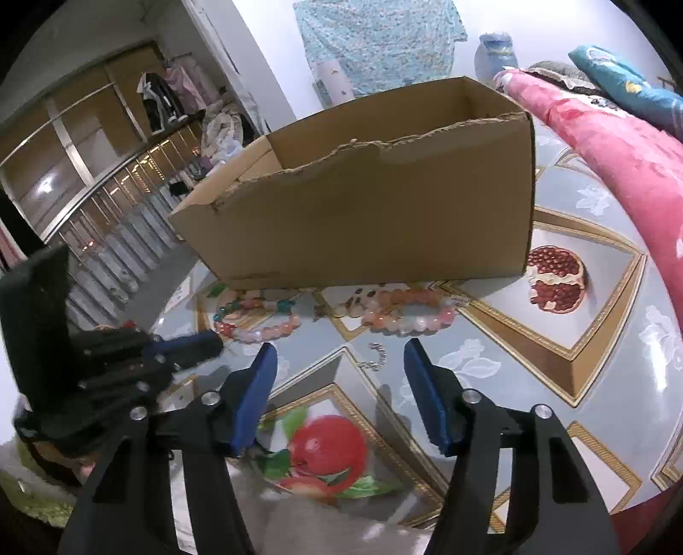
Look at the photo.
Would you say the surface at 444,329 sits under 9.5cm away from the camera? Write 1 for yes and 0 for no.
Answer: 0
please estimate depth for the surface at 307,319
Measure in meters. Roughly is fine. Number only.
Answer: 0.21
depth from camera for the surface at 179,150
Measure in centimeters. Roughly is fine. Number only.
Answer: 212
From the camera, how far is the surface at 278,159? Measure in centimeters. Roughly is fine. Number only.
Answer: 37
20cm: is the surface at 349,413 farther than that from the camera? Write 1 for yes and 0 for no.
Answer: 0
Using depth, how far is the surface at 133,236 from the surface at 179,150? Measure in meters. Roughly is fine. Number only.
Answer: 1.00
